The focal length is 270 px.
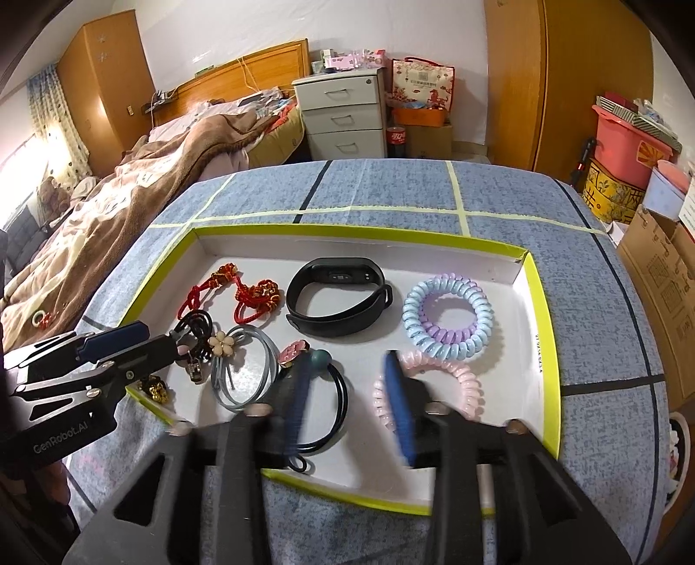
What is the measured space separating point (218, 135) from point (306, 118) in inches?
21.97

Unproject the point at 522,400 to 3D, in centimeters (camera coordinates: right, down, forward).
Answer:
(9.7, 6.0, 11.4)

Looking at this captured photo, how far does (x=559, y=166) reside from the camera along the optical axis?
0.663 meters

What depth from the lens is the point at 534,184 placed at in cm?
24.5

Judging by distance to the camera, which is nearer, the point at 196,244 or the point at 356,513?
the point at 356,513

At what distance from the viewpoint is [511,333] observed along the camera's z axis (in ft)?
0.464

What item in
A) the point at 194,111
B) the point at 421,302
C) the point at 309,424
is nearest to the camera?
the point at 309,424

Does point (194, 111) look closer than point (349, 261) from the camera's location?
No

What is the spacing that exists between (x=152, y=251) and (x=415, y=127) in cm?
142.2

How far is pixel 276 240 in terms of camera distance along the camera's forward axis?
0.201m

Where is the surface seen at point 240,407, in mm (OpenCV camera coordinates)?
(-61, 66, 135)

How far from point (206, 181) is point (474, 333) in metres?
0.436

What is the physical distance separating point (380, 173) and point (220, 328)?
0.232m

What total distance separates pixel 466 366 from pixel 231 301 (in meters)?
0.166

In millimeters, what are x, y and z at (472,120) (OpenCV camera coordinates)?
(783, -1058, 1263)

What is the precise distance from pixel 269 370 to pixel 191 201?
0.320 meters

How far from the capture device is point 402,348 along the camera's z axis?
14.8cm

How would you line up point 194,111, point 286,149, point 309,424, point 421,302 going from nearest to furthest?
point 309,424, point 421,302, point 286,149, point 194,111

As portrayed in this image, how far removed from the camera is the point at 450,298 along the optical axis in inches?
6.48

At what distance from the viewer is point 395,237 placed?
17.1 cm

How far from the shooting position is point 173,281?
20.2cm

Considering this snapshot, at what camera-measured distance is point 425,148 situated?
4.313ft

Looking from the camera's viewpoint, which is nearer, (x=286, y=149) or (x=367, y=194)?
(x=367, y=194)
